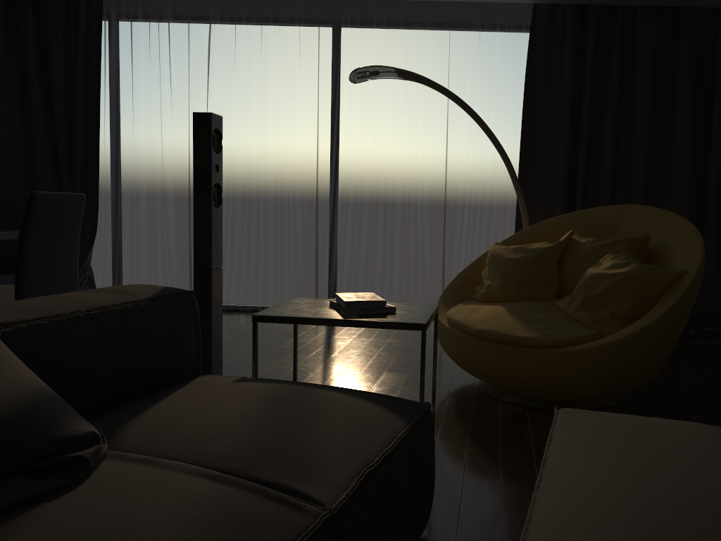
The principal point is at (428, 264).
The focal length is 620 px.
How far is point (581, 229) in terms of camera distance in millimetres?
3735

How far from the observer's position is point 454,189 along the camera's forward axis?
17.4ft

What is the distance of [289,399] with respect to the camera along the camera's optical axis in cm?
160

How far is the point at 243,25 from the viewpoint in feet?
16.9

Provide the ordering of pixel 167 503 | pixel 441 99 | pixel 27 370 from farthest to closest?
pixel 441 99
pixel 27 370
pixel 167 503

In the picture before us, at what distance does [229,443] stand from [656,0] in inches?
175

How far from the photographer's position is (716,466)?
49.4 inches

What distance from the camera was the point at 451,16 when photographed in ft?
16.9

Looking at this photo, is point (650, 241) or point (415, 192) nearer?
point (650, 241)

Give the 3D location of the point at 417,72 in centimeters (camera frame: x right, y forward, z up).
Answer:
(-9, 522, 162)

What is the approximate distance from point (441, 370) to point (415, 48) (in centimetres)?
288

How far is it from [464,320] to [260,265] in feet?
9.00

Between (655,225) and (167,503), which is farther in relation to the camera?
(655,225)

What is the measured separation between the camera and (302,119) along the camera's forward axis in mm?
5216

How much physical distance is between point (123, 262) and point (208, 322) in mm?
3523

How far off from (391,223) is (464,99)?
4.00 feet

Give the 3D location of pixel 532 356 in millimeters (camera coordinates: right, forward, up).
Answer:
(466, 2775, -411)

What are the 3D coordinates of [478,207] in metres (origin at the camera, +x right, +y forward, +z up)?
(0.43, 5.29, 0.49)

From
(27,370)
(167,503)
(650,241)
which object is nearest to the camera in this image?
(167,503)

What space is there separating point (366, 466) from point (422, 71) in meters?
4.32

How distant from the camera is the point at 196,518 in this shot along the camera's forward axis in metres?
1.01

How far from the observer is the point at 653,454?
4.41 feet

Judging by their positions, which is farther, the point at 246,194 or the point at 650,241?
the point at 246,194
